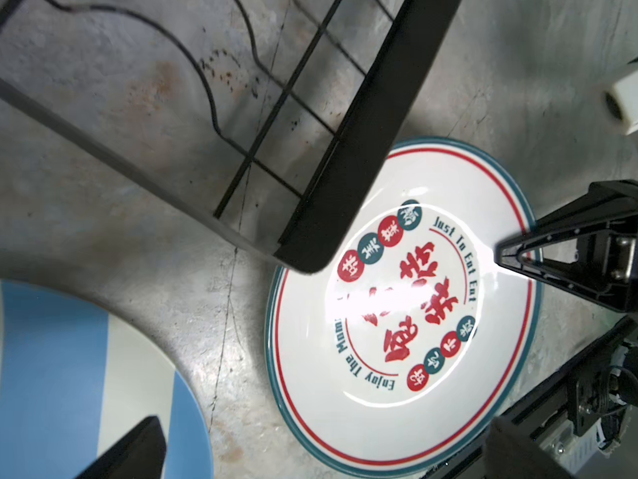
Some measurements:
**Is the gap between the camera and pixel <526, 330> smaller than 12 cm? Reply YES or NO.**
NO

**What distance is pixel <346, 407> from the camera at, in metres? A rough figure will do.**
0.21

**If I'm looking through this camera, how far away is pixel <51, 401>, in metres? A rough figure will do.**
0.14

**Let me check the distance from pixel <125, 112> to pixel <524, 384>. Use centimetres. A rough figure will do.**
37

